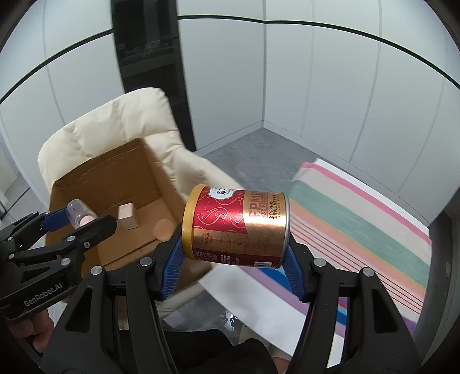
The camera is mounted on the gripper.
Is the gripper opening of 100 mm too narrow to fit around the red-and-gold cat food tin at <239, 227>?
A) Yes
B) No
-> B)
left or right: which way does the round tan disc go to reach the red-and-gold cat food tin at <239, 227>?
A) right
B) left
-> A)
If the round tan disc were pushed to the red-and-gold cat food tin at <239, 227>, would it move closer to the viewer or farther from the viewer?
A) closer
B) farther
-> A)
